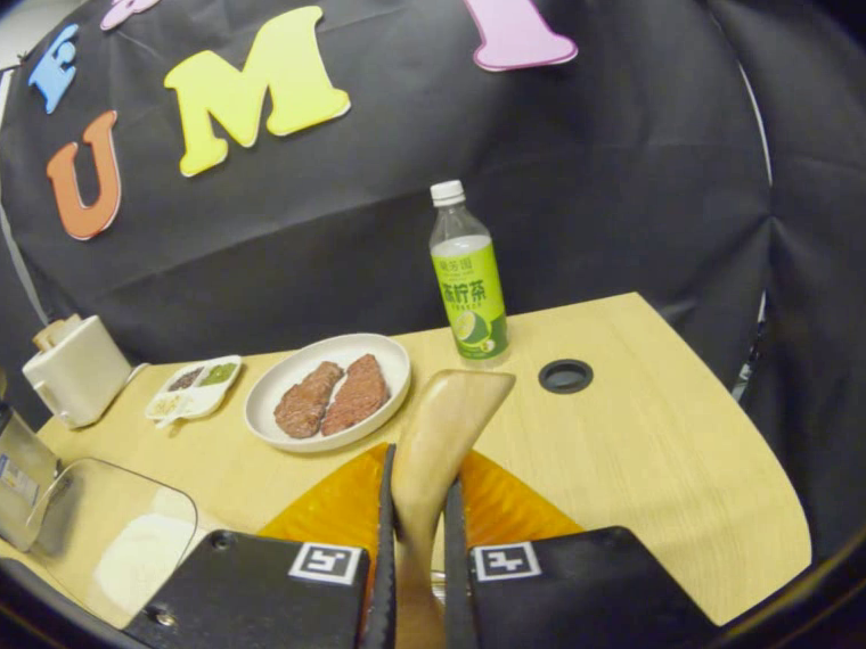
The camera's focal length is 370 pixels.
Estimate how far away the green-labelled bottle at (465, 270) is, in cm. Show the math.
True size ≈ 6.0 cm
Endpoints: (437, 277), (497, 263)
Size in the image = √((497 - 437)² + (277 - 263)²) = 62 px
Depth = focal length · true size / size in the image = 370 · 6.0 / 62 = 35.8 cm
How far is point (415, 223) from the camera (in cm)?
56.8
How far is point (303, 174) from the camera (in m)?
0.552
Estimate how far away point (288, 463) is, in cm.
31.3
